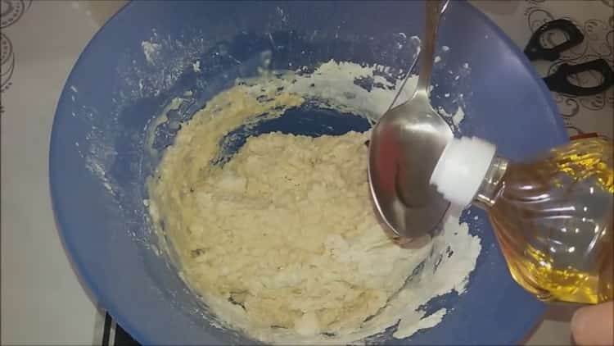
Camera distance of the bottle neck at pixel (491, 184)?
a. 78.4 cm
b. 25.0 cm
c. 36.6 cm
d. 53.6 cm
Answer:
d. 53.6 cm
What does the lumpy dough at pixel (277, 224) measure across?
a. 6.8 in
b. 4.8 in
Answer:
a. 6.8 in
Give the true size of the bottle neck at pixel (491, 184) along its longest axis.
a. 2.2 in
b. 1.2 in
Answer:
b. 1.2 in
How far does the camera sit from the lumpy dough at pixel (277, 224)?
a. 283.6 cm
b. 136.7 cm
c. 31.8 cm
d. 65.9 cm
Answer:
d. 65.9 cm
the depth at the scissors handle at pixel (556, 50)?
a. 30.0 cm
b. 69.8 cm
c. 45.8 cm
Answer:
b. 69.8 cm
